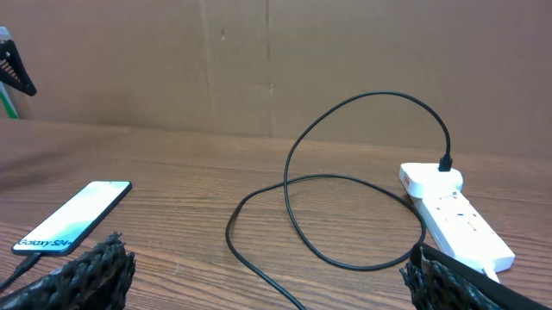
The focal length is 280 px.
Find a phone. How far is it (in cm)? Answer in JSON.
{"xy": [56, 237], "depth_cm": 35.8}
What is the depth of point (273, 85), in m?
0.599
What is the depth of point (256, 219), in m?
0.392
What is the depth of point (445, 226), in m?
0.332
